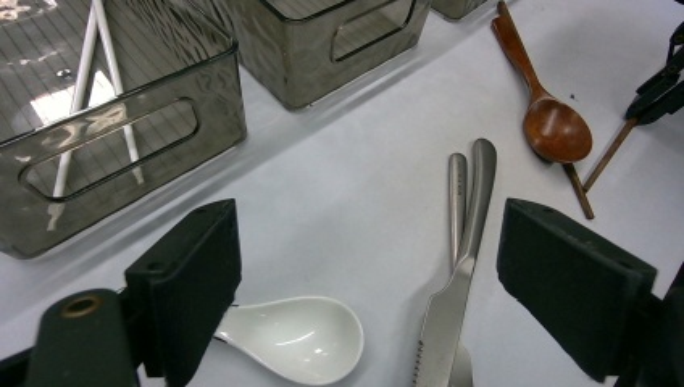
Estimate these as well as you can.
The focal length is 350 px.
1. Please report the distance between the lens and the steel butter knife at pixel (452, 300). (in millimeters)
Around 194 mm.
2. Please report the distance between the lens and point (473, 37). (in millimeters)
Around 339 mm.
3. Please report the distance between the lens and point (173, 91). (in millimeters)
Around 175 mm.
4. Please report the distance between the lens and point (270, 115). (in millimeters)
Around 263 mm.
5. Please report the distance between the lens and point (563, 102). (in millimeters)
Around 307 mm.
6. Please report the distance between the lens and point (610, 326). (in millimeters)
Around 66 mm.
